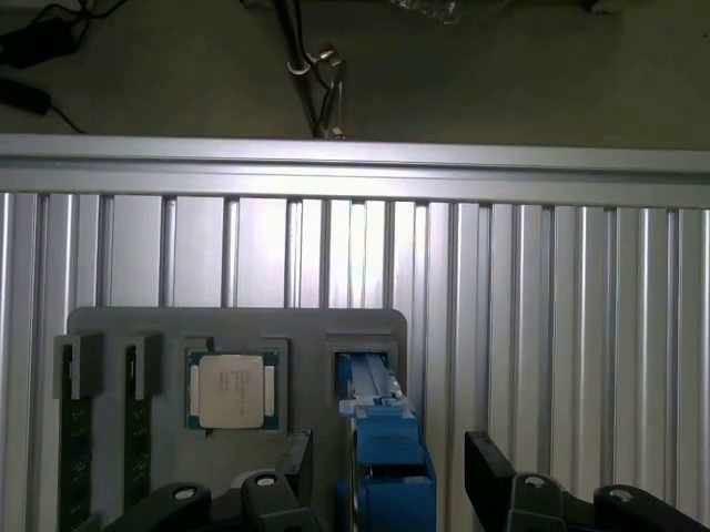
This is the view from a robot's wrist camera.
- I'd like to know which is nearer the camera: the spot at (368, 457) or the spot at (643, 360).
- the spot at (368, 457)
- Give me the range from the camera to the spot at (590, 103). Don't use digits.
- one thousand one hundred five millimetres
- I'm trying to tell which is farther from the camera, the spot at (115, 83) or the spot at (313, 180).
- the spot at (115, 83)
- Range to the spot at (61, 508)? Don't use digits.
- two hundred thirty-three millimetres
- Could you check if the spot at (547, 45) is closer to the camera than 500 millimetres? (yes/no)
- no
